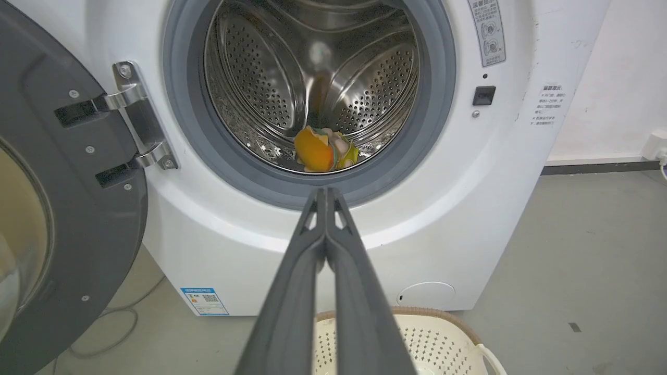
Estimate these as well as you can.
spatial distance the spot at pixel <100, 48> to the plush toy at <323, 151>: 16 inches
the spot at pixel <261, 277> → the spot at pixel <204, 220> length: 6 inches
distance camera to the plush toy at <323, 151>: 23 inches
d(the spot at pixel <179, 265>, the spot at pixel <226, 169>): 9 inches
